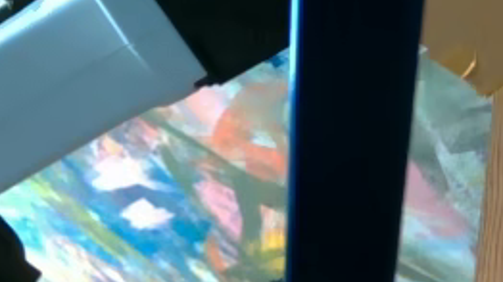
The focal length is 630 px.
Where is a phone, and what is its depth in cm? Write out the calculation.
Location: (354, 41)
Opposite edges: (292, 91), (413, 100)
Apparent size = sqrt((413 - 292)^2 + (100 - 91)^2) = 121 px
Actual size: about 1.1 cm
Distance from the camera = focal length * actual size / apparent size = 630 * 1.1 / 121 = 5.7 cm
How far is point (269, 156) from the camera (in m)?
1.072
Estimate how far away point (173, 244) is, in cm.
140.6
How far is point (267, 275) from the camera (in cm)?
137.3
